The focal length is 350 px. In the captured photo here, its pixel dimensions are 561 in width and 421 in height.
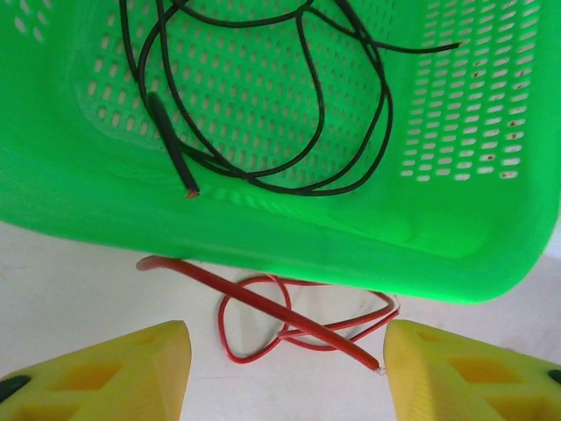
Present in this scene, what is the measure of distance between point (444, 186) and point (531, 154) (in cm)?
4.4

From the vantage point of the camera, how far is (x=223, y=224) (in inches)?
3.66

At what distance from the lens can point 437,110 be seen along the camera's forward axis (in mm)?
216

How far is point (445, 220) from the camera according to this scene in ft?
0.618

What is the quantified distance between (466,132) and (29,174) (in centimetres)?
20.9

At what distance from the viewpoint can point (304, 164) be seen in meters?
0.210

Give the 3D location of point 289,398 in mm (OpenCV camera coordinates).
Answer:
(5, 116, 210)

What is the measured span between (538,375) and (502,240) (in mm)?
118

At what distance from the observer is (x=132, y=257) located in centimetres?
17.2

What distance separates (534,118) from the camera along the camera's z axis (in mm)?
174

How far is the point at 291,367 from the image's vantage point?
0.211m

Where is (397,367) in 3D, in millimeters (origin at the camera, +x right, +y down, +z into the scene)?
(29, 39, 84)

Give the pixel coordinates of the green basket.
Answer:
(456,254)

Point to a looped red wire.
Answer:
(346,350)

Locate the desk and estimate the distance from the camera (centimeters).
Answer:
[71, 290], 15.9 centimeters

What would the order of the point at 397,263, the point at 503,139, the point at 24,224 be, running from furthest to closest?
the point at 503,139, the point at 397,263, the point at 24,224

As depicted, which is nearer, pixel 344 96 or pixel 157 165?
pixel 157 165

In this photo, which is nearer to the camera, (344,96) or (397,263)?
(397,263)

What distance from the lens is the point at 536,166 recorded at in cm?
16.9

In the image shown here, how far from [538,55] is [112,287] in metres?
0.248
